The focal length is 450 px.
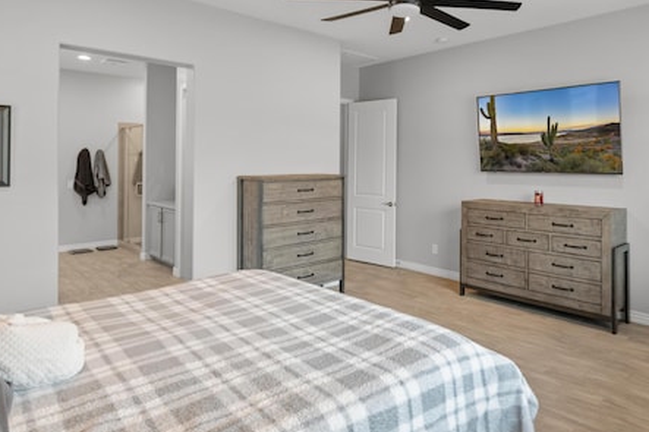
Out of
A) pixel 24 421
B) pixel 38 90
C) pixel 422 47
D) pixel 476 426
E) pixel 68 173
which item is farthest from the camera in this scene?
pixel 68 173

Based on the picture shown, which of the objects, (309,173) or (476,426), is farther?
(309,173)

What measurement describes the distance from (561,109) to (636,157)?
0.81m

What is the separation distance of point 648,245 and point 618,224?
0.32 meters

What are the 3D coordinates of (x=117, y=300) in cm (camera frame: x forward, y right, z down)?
(244, -101, 42)

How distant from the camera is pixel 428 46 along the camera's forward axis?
5157 millimetres

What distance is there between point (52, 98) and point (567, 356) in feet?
13.6

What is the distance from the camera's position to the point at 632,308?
12.7 feet

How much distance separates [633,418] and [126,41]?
4301 mm

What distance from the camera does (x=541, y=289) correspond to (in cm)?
404

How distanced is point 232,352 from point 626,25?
424 centimetres

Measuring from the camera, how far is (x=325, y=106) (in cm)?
498

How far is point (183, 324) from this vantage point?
2.07m

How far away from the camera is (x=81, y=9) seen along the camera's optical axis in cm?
350

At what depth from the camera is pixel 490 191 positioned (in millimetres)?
4919

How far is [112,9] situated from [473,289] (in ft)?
13.8

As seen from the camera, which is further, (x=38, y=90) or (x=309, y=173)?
(x=309, y=173)

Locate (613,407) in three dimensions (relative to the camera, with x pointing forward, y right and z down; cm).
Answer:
(251, 167, 111)

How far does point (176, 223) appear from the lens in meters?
5.55

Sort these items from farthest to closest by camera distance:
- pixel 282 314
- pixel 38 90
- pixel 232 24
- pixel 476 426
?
pixel 232 24 → pixel 38 90 → pixel 282 314 → pixel 476 426

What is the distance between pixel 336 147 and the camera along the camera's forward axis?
5.13 metres

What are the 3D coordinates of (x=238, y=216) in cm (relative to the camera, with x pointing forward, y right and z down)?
(442, -79, -1)
